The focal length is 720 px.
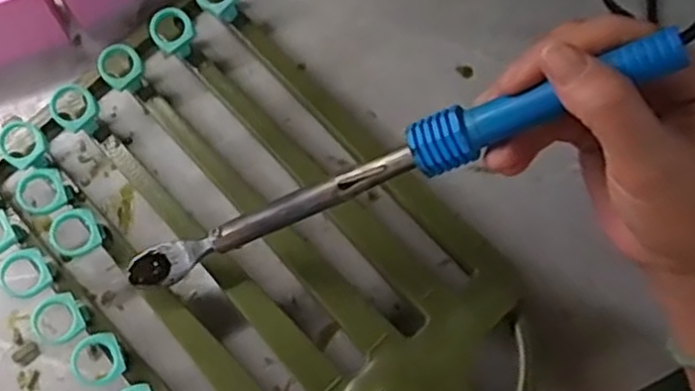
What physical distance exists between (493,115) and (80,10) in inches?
10.50

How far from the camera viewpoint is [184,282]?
434mm

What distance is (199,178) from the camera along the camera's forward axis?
17.46 inches

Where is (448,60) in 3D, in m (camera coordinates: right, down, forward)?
(0.063, -0.088, 0.485)

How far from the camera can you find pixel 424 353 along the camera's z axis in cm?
39.4

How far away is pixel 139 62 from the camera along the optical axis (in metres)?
0.42

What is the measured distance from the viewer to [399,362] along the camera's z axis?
1.286 feet

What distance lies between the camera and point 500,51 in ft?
1.59

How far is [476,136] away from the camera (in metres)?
0.32

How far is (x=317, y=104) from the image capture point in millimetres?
458

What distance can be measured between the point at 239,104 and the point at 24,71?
0.494ft

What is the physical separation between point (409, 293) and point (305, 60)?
0.17 m

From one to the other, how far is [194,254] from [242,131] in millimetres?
96

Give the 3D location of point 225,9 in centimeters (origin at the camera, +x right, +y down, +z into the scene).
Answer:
(-7.8, -11.6, 44.4)

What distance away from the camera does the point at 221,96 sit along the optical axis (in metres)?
0.45

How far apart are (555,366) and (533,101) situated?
0.608 feet

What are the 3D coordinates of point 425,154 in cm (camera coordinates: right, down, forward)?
(3.3, -1.8, 32.4)
